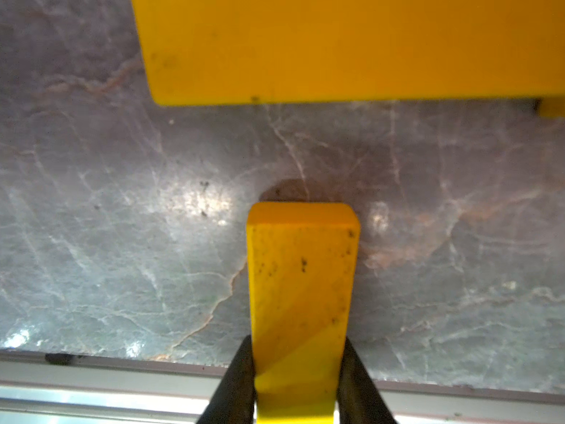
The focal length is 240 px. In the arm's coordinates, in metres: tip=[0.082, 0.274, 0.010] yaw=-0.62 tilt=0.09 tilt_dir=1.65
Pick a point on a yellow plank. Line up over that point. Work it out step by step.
Yellow plank: at (197, 35)
Spot straight below the gripper: (294, 351)
Error right in the image: about -0.020 m
Error up in the image: about 0.095 m
Image right, in the arm's axes = (cos(yaw), sin(yaw)) = (cos(-0.62), sin(-0.62)) = (0.814, -0.581)
Image up, in the arm's axes = (-sin(yaw), cos(yaw)) = (0.581, 0.814)
Move = error right * image right + error up * image up = -0.020 * (0.814, -0.581) + 0.095 * (0.581, 0.814) = (0.039, 0.089) m
Goal = tip + move = (0.082, 0.274) + (0.039, 0.089) = (0.121, 0.363) m
Length of the move = sqrt(0.039^2 + 0.089^2) = 0.097 m
Lined up to begin with (within 0.02 m)? 0.097 >= 0.02, so no
